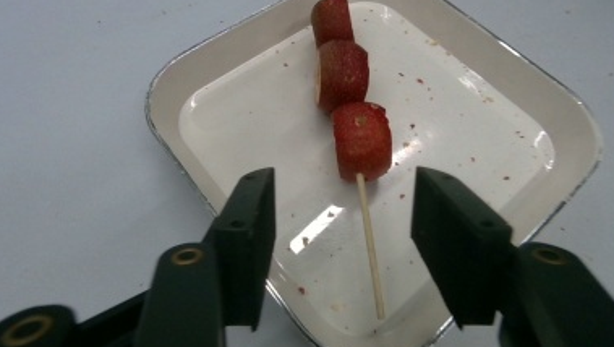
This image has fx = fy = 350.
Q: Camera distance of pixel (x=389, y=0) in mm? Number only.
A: 192
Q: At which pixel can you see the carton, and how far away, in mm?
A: not found
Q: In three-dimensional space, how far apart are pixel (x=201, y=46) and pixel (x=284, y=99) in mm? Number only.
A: 44
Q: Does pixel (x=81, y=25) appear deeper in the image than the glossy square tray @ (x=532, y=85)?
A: yes
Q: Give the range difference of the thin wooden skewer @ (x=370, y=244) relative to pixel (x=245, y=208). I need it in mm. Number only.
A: 50
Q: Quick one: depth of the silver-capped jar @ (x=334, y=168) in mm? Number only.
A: not in this picture
